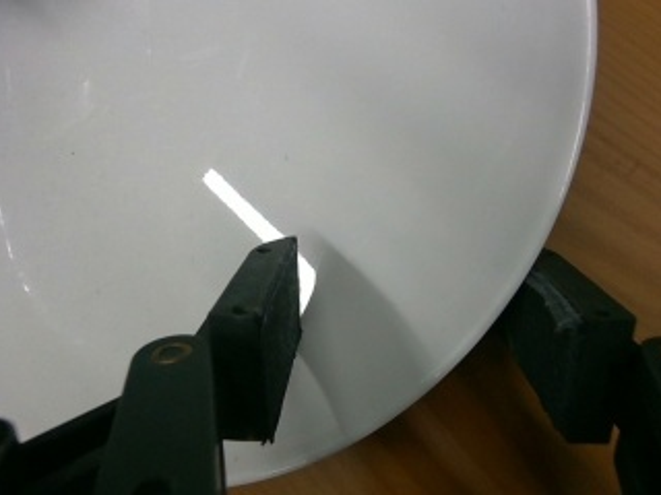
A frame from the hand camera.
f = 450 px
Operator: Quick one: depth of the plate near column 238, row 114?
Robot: 110 mm
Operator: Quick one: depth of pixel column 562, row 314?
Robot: 67 mm
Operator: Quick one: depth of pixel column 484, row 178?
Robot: 83 mm
